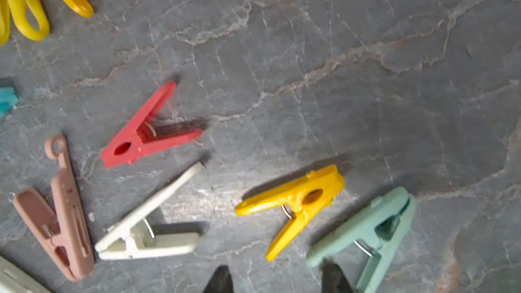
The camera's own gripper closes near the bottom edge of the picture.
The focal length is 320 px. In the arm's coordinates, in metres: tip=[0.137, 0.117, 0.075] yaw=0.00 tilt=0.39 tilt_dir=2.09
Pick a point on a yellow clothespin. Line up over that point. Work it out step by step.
Yellow clothespin: at (310, 193)
Spot straight below the gripper: (296, 204)
Offset right in the image ≈ 0.005 m
Offset up in the image ≈ 0.004 m
Image right, in the arm's axes = (cos(yaw), sin(yaw)) = (cos(0.00), sin(0.00)) = (1.000, 0.000)
Image up, in the arm's axes = (-sin(yaw), cos(yaw)) = (0.000, 1.000)
Move = offset right × image right + offset up × image up = 0.005 × (1.000, 0.000) + 0.004 × (0.000, 1.000) = (0.005, 0.004) m
New position = tip + move = (0.137, 0.117) + (0.005, 0.004) = (0.142, 0.121) m
Distance to move = √(0.005² + 0.004²) = 0.006 m
Lined up before the move (within 0.02 m)? 0.006 < 0.02, so yes
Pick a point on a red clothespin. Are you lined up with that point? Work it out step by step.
Red clothespin: at (135, 142)
Spot straight below the gripper: (296, 204)
Offset right in the image ≈ -0.084 m
Offset up in the image ≈ 0.025 m
Image right, in the arm's axes = (cos(yaw), sin(yaw)) = (cos(0.00), sin(0.00)) = (1.000, 0.000)
Image up, in the arm's axes = (-sin(yaw), cos(yaw)) = (0.000, 1.000)
Move = offset right × image right + offset up × image up = -0.084 × (1.000, 0.000) + 0.025 × (0.000, 1.000) = (-0.084, 0.025) m
New position = tip + move = (0.137, 0.117) + (-0.084, 0.025) = (0.053, 0.142) m
Distance to move = √((-0.084)² + 0.025²) = 0.088 m
Lined up (within 0.02 m)? 0.088 ≥ 0.02, so no
